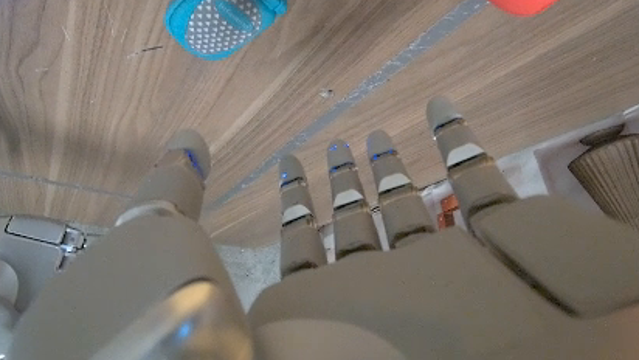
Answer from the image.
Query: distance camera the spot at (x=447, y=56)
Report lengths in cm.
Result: around 30.5 cm
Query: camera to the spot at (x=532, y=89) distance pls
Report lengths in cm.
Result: around 35.0 cm
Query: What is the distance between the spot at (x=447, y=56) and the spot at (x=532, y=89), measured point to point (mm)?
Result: around 106 mm
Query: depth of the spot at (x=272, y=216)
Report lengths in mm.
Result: around 635 mm
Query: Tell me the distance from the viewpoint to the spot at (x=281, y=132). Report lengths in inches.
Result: around 15.7 in
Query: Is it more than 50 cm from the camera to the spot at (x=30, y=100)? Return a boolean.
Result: false
